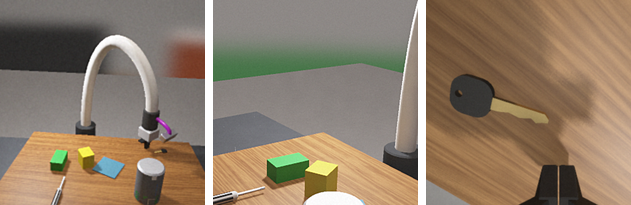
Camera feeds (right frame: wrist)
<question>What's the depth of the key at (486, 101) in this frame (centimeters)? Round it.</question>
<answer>10 cm</answer>
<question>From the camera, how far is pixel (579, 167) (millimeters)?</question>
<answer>110 mm</answer>
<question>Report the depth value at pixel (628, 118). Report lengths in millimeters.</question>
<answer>92 mm</answer>
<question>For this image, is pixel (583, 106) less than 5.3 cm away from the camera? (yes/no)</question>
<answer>No</answer>
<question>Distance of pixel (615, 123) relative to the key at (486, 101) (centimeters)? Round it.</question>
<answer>7 cm</answer>
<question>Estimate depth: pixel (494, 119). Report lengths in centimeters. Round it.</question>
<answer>11 cm</answer>
